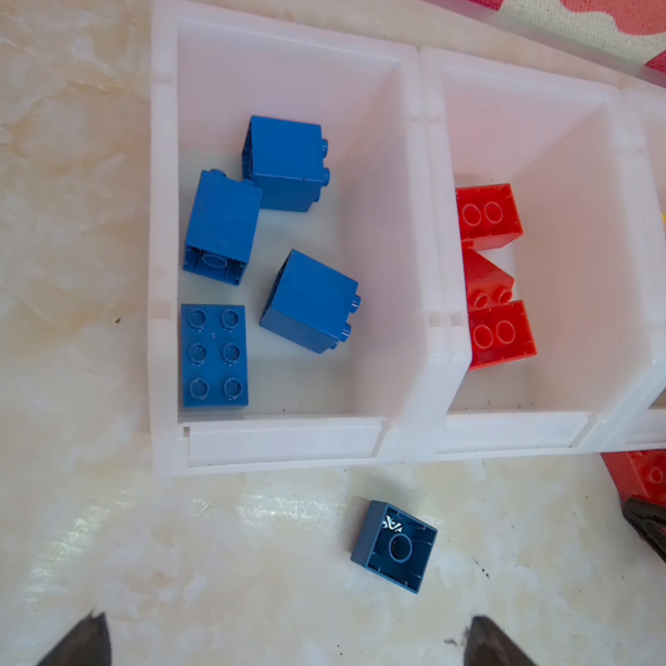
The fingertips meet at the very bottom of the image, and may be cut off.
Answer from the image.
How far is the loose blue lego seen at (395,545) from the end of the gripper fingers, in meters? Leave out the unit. 0.158
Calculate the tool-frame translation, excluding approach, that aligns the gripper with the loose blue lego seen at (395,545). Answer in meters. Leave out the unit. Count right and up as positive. 0.055, -0.094
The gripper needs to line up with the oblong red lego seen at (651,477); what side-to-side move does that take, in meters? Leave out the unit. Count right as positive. 0.218
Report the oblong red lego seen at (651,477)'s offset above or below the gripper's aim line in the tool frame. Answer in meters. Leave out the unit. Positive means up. -0.090
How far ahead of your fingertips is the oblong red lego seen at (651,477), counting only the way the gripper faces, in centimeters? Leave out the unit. 16.0
